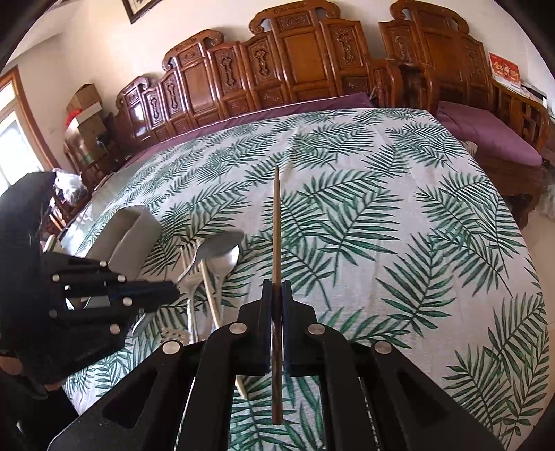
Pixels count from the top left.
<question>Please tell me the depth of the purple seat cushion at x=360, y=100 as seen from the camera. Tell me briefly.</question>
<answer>I'd say 32.2 inches.</answer>
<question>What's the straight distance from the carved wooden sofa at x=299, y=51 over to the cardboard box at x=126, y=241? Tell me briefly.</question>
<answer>About 47.8 inches, straight-line.</answer>
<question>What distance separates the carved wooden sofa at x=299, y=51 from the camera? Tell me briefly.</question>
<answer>The camera is 33.1 inches from the carved wooden sofa at x=299, y=51.</answer>
